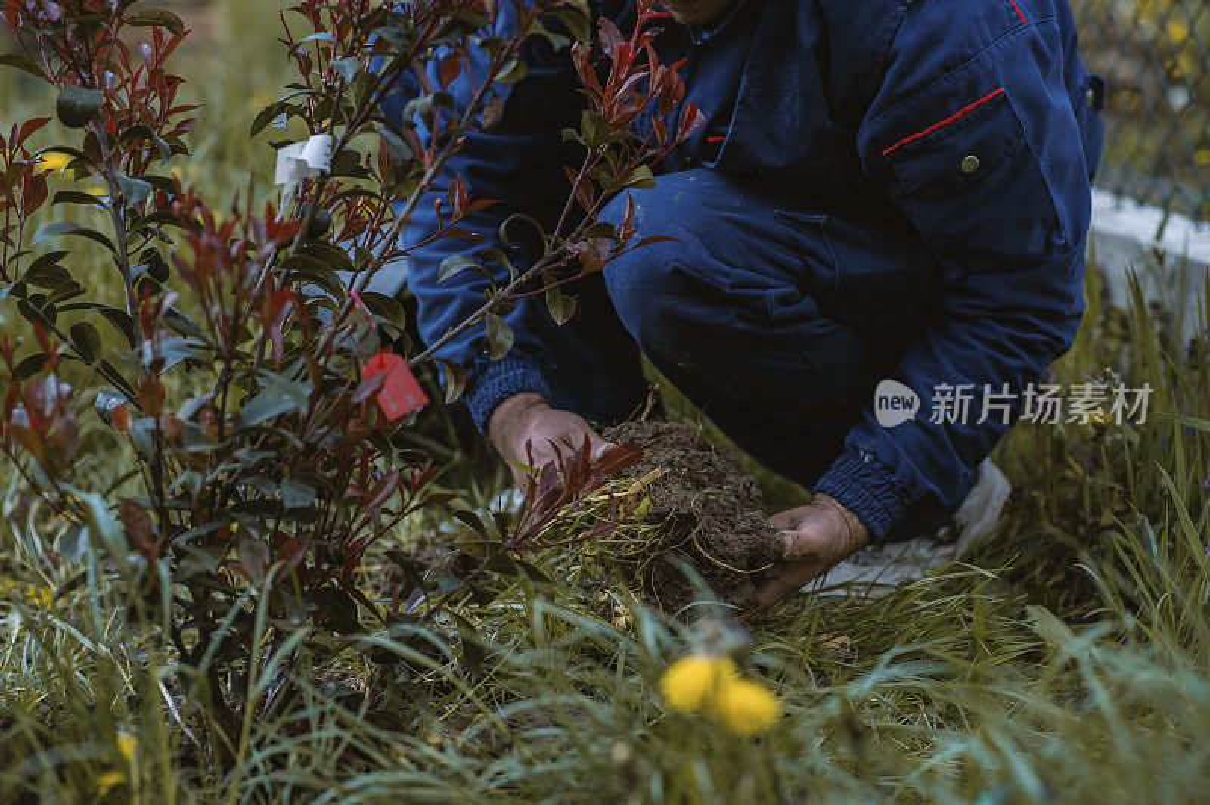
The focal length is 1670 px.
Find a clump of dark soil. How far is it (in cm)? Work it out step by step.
Pixel: (696, 519)
Opposite edges: (657, 422), (738, 610)
Size in pixels = sqrt((738 - 657)^2 + (610 - 422)^2) = 205 px
Physical size: about 18.7 cm
Distance = focal length * physical size / size in pixels = 1670 * 18.7 / 205 = 152.3 cm
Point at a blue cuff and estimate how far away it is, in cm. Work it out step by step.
Pixel: (865, 491)
Opposite edges: (835, 460), (897, 522)
Size in pixels = sqrt((897 - 835)^2 + (522 - 460)^2) = 88 px
Physical size: about 8.6 cm
Distance = focal length * physical size / size in pixels = 1670 * 8.6 / 88 = 163.2 cm
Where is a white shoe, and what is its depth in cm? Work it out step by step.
Pixel: (982, 509)
Opposite edges: (961, 557), (997, 466)
Size in pixels = sqrt((997 - 961)^2 + (557 - 466)^2) = 98 px
Physical size: about 10.8 cm
Distance = focal length * physical size / size in pixels = 1670 * 10.8 / 98 = 184.0 cm
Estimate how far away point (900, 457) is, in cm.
163.0
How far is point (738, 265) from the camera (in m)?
1.670
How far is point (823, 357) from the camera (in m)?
1.725
